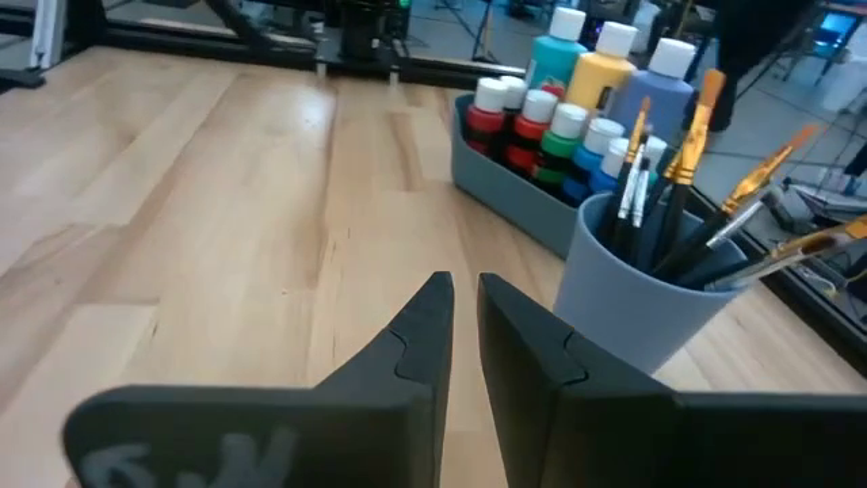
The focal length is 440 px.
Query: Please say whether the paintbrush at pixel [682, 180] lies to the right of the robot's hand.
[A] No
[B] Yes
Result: B
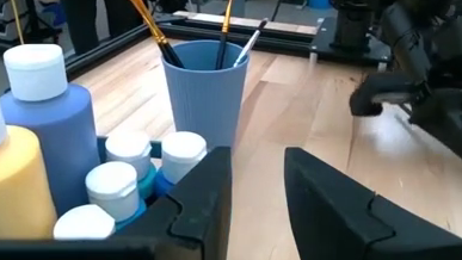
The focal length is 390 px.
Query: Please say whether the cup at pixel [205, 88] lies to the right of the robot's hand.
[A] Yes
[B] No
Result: B
